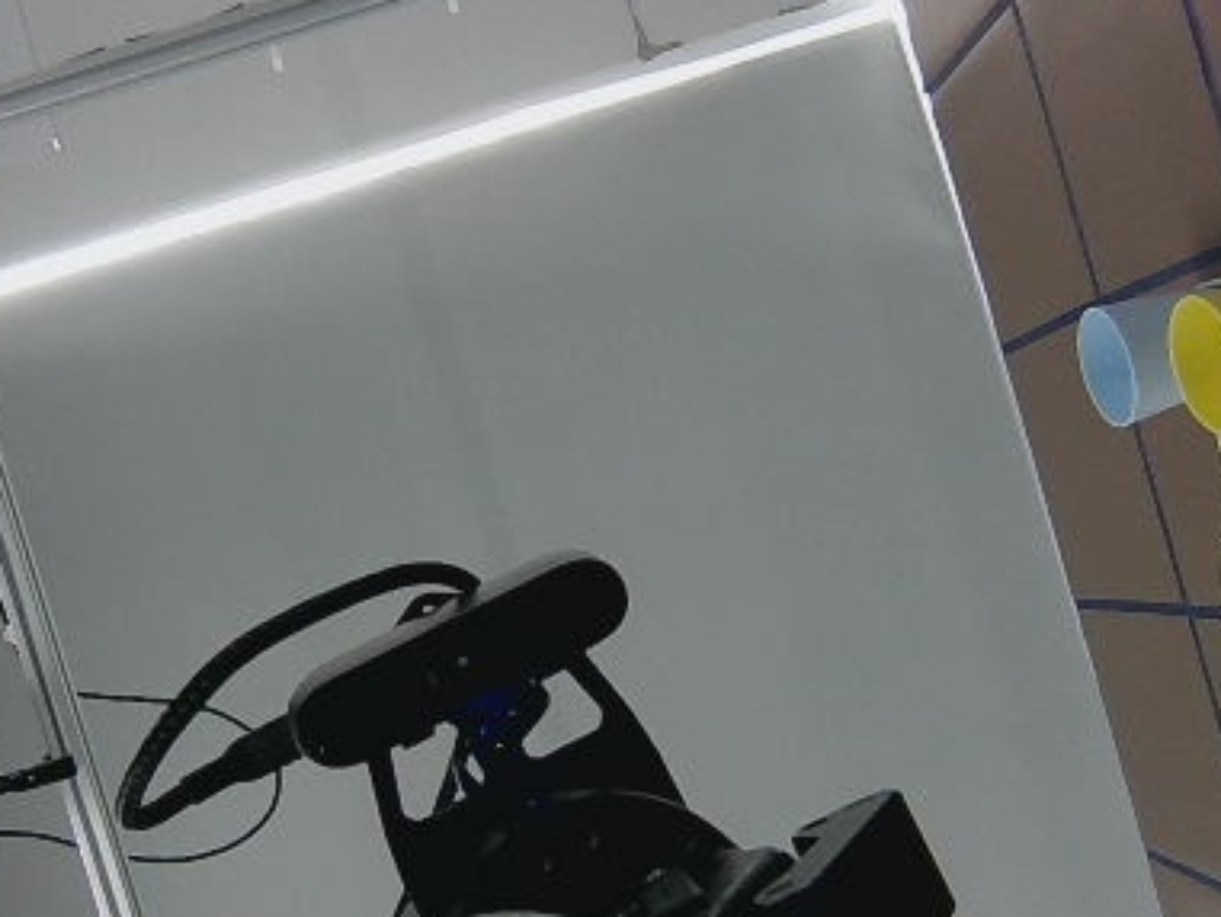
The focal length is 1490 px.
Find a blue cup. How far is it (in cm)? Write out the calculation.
Pixel: (1120, 341)
Opposite edges: (1127, 301), (1131, 423)
Size in pixels = sqrt((1131 - 1127)^2 + (423 - 301)^2) = 122 px
Physical size ≈ 7.4 cm
Distance = focal length * physical size / size in pixels = 1490 * 7.4 / 122 = 90.4 cm
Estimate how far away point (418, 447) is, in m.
2.10
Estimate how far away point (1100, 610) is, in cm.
129.6
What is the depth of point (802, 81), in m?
2.07
